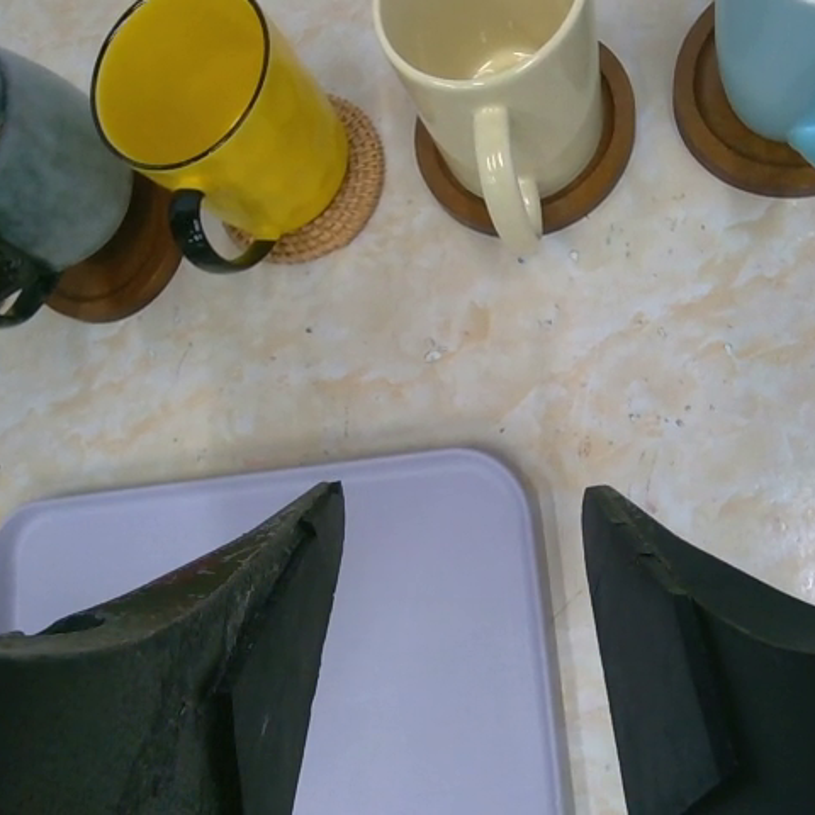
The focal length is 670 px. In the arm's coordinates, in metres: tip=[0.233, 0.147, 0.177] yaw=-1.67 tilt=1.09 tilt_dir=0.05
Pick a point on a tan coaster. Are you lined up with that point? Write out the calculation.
Tan coaster: at (350, 211)
Going straight down, the gripper lands at: (565, 525)
Error right in the picture ≈ -0.107 m
Error up in the picture ≈ 0.161 m
Picture right, in the arm's axes = (cos(yaw), sin(yaw)) = (cos(-1.67), sin(-1.67)) = (-0.099, -0.995)
Picture up, in the arm's axes = (-sin(yaw), cos(yaw)) = (0.995, -0.099)
Move = error right * picture right + error up * picture up = -0.107 * (-0.099, -0.995) + 0.161 * (0.995, -0.099) = (0.171, 0.091) m
Goal = tip + move = (0.233, 0.147) + (0.171, 0.091) = (0.404, 0.238) m
Distance to move = sqrt(0.171^2 + 0.091^2) = 0.194 m
Lined up (within 0.02 m)? 0.194 >= 0.02, so no
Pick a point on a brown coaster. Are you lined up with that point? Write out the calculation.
Brown coaster: at (569, 204)
Going straight down, the gripper lands at: (565, 525)
Error right in the picture ≈ 0.007 m
Error up in the picture ≈ 0.149 m
Picture right, in the arm's axes = (cos(yaw), sin(yaw)) = (cos(-1.67), sin(-1.67)) = (-0.099, -0.995)
Picture up, in the arm's axes = (-sin(yaw), cos(yaw)) = (0.995, -0.099)
Move = error right * picture right + error up * picture up = 0.007 * (-0.099, -0.995) + 0.149 * (0.995, -0.099) = (0.148, -0.022) m
Goal = tip + move = (0.233, 0.147) + (0.148, -0.022) = (0.381, 0.125) m
Distance to move = sqrt(0.148^2 + (-0.022)^2) = 0.150 m
Lined up (within 0.02 m)? 0.150 >= 0.02, so no
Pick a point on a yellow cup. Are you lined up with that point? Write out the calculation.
Yellow cup: at (206, 101)
Going straight down, the gripper lands at: (565, 525)
Error right in the picture ≈ -0.165 m
Error up in the picture ≈ 0.205 m
Picture right, in the arm's axes = (cos(yaw), sin(yaw)) = (cos(-1.67), sin(-1.67)) = (-0.099, -0.995)
Picture up, in the arm's axes = (-sin(yaw), cos(yaw)) = (0.995, -0.099)
Move = error right * picture right + error up * picture up = -0.165 * (-0.099, -0.995) + 0.205 * (0.995, -0.099) = (0.220, 0.144) m
Goal = tip + move = (0.233, 0.147) + (0.220, 0.144) = (0.453, 0.291) m
Distance to move = sqrt(0.220^2 + 0.144^2) = 0.263 m
Lined up (within 0.02 m)? 0.263 >= 0.02, so no
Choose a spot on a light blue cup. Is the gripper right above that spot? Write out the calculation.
Light blue cup: at (810, 67)
Going straight down, the gripper lands at: (565, 525)
Error right in the picture ≈ 0.100 m
Error up in the picture ≈ 0.154 m
Picture right, in the arm's axes = (cos(yaw), sin(yaw)) = (cos(-1.67), sin(-1.67)) = (-0.099, -0.995)
Picture up, in the arm's axes = (-sin(yaw), cos(yaw)) = (0.995, -0.099)
Move = error right * picture right + error up * picture up = 0.100 * (-0.099, -0.995) + 0.154 * (0.995, -0.099) = (0.143, -0.115) m
Goal = tip + move = (0.233, 0.147) + (0.143, -0.115) = (0.376, 0.032) m
Distance to move = sqrt(0.143^2 + (-0.115)^2) = 0.184 m
Lined up (within 0.02 m)? 0.184 >= 0.02, so no
